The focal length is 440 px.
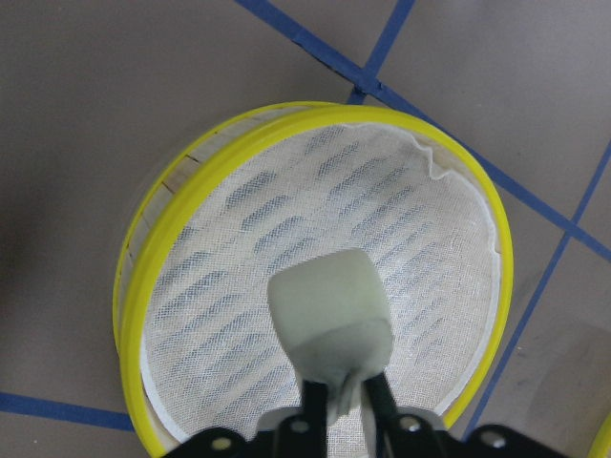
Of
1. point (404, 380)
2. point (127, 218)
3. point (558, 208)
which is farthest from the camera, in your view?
point (558, 208)

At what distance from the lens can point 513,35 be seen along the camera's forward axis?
0.304m

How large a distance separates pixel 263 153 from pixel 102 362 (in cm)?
14.3

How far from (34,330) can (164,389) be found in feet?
0.236

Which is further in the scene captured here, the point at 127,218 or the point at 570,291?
the point at 570,291

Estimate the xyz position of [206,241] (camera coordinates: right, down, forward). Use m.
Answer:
(-0.051, 0.007, 0.217)

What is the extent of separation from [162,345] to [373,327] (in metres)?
0.115

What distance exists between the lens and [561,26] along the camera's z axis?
1.055 ft

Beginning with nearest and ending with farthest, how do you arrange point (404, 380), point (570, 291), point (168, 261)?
1. point (168, 261)
2. point (404, 380)
3. point (570, 291)

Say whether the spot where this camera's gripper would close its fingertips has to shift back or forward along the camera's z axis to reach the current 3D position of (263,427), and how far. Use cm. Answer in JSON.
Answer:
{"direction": "back", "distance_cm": 3.9}

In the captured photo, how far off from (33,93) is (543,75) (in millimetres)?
327

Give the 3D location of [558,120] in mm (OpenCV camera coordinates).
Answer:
(193, -84, 343)

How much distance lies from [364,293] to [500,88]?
0.231 meters

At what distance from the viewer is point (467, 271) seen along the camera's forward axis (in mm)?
281

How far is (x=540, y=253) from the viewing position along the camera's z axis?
0.372m

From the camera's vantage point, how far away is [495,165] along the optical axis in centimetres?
32.7

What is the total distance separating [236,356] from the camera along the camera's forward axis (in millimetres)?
241

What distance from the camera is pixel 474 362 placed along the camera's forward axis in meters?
0.280

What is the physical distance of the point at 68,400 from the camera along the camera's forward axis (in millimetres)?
234

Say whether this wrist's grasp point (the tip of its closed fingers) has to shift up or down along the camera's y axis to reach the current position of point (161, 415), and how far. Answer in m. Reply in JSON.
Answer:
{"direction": "down", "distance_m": 0.032}

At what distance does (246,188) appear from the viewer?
0.716ft

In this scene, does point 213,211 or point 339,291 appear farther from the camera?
point 213,211

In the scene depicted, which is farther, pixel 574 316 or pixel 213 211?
pixel 574 316

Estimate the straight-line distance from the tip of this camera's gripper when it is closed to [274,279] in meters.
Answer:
0.047

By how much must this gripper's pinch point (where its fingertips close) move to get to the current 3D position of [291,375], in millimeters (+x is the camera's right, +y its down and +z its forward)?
(-22, 29, 101)

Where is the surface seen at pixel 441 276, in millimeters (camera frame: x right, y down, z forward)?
(85, 31, 284)

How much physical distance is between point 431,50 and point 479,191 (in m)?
0.098
